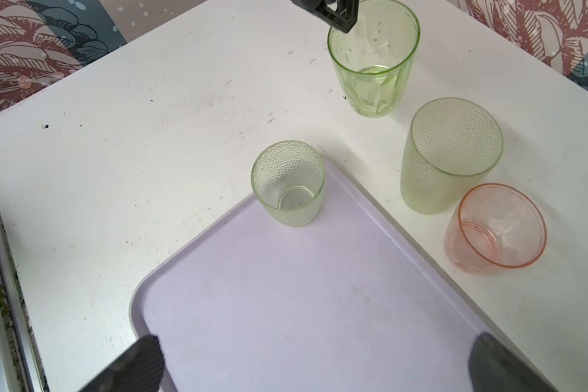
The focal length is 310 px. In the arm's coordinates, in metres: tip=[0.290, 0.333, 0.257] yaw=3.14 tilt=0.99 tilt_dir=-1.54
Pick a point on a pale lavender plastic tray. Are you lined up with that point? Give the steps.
Pale lavender plastic tray: at (316, 332)
Spot straight below the gripper: (329, 359)
Offset right in the picture: about -0.013 m
Offset up in the picture: about 0.022 m
Picture right, in the arm's axes = (cos(yaw), sin(yaw)) = (cos(3.14), sin(3.14)) = (-1.000, 0.002)
Picture up, in the arm's axes = (-sin(yaw), cos(yaw)) = (-0.002, -1.000)
Move = offset right * picture right + offset up * picture up = -0.013 * (-1.000, 0.002) + 0.022 * (-0.002, -1.000) = (0.013, -0.022) m
Goal = tip + move = (0.290, 0.333) + (0.013, -0.022) = (0.303, 0.311) m
Distance to move = sqrt(0.013^2 + (-0.022)^2) = 0.026 m
Lined up (within 0.02 m)? 0.026 >= 0.02, so no
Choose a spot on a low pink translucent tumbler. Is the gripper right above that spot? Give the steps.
Low pink translucent tumbler: at (496, 235)
Spot straight below the gripper: (329, 359)
Offset right in the picture: about 0.182 m
Offset up in the picture: about 0.105 m
Picture right, in the arm's axes = (cos(yaw), sin(yaw)) = (cos(3.14), sin(3.14)) = (-1.000, 0.002)
Picture up, in the arm's axes = (-sin(yaw), cos(yaw)) = (-0.002, -1.000)
Move = offset right * picture right + offset up * picture up = 0.182 * (-1.000, 0.002) + 0.105 * (-0.002, -1.000) = (-0.182, -0.105) m
Goal = tip + move = (0.290, 0.333) + (-0.182, -0.105) = (0.108, 0.228) m
Distance to move = sqrt((-0.182)^2 + (-0.105)^2) = 0.210 m
Lined up (within 0.02 m)? 0.210 >= 0.02, so no
